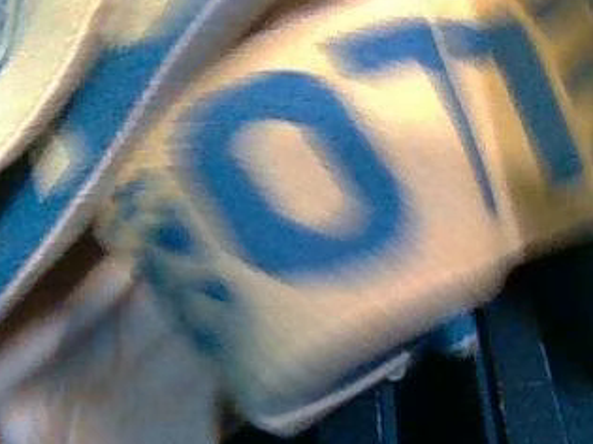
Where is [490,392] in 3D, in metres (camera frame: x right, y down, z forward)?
(0.017, 0.014, 0.066)

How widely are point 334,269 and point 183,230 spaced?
0.013 metres

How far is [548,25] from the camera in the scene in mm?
61

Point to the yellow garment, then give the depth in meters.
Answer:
(345,132), 0.059 meters

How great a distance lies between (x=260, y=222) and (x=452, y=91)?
0.062ft

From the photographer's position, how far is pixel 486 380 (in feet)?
0.217

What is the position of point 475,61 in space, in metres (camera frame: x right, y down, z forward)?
(0.015, -0.013, 0.062)

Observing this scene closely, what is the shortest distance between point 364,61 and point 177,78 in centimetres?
1.7

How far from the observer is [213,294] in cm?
6.4

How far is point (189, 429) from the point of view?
8.7 cm

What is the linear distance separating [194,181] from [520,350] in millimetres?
32

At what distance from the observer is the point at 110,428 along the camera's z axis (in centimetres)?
9.1

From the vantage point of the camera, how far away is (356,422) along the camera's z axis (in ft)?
0.223

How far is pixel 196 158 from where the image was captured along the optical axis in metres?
0.061

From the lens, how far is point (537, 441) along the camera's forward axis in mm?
65
